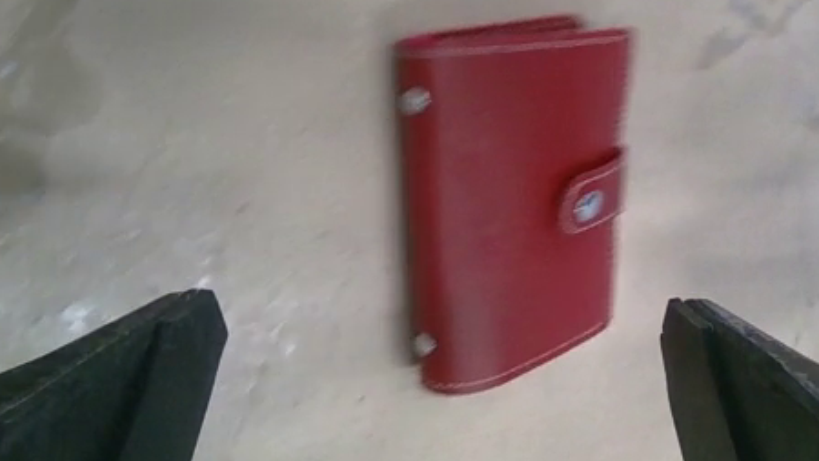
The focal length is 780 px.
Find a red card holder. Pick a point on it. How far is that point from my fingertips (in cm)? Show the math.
Where the fingertips would meet: pixel (437, 312), depth ≈ 14.8 cm
Red card holder: pixel (514, 90), depth ≈ 22.0 cm
Ahead = object depth - fingertip depth = 22.0 - 14.8 = 7.2 cm
Right of the fingertips ≈ 1.7 cm
Down from the fingertips ≈ -5.0 cm
Straight-line distance = sqrt(ahead^2 + right^2 + down^2) = sqrt(7.2^2 + 1.7^2 + (-5.0)^2) = 8.9 cm
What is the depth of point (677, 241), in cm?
32.4
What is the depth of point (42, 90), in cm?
16.2
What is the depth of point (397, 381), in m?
0.243
